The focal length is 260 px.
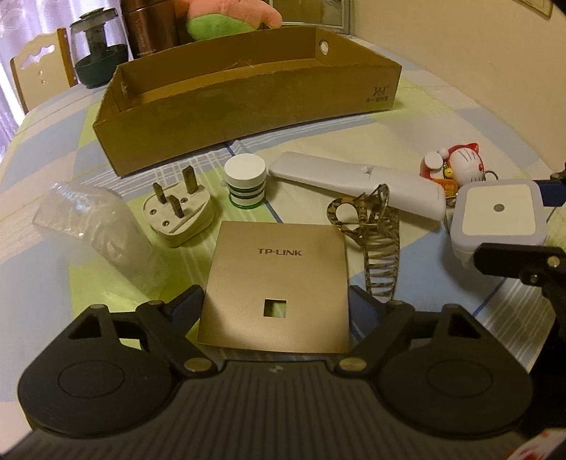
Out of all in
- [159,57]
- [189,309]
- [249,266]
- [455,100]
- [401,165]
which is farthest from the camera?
[455,100]

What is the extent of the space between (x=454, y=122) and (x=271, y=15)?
1.400 ft

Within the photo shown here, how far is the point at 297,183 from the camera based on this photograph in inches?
8.51

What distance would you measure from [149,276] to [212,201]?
0.09 m

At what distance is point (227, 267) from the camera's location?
15.7 centimetres

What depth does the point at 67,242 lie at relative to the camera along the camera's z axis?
95mm

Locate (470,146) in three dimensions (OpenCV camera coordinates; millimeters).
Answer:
(181, -73, 189)

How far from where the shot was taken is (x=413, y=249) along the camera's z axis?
6.96 inches

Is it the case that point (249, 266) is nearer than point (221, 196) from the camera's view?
Yes

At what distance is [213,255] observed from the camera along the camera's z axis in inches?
6.47

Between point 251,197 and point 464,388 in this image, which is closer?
point 464,388

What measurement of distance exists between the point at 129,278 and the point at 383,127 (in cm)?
28.4

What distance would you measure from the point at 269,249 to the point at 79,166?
0.825 ft

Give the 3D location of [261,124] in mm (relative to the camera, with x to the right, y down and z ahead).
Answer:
(-14, -99, 247)

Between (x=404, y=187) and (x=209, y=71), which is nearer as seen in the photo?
(x=404, y=187)

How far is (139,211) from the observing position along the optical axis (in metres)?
0.20

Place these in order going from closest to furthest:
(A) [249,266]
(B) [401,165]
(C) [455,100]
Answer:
(A) [249,266], (B) [401,165], (C) [455,100]

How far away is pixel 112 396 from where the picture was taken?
0.136ft

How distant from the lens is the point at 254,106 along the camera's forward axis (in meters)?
0.23

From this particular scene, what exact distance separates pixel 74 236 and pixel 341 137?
0.24 m

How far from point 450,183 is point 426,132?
119mm

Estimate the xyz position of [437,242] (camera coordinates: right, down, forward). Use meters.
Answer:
(0.126, 0.013, 0.179)

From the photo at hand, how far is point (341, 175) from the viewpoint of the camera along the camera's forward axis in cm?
19.3
